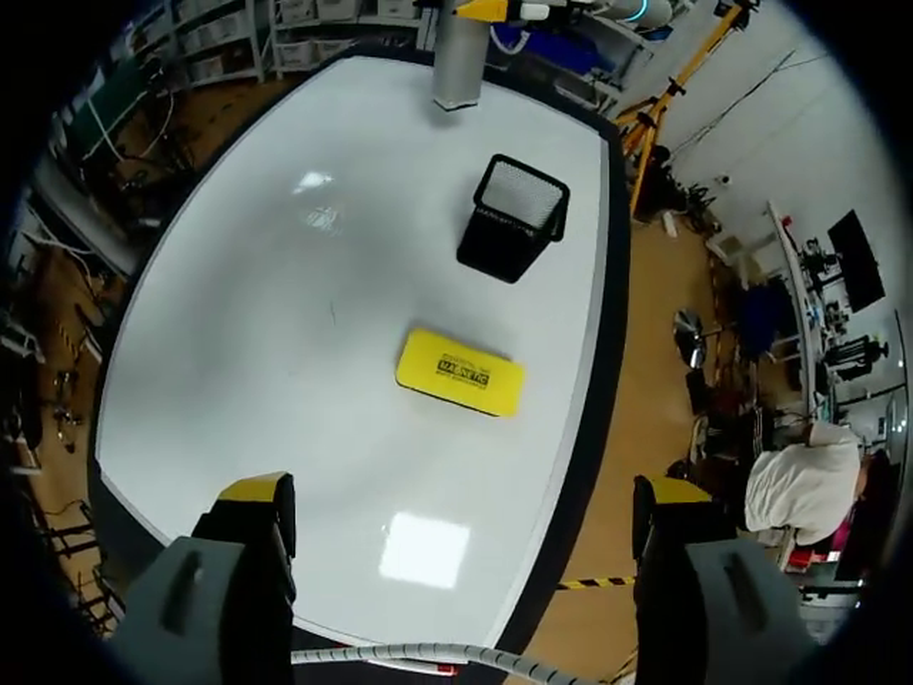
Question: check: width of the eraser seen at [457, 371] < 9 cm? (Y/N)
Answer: Y.

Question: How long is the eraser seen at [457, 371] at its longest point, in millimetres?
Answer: Probably 111 mm.

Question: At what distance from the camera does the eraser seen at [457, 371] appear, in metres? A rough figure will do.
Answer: That's 0.26 m.

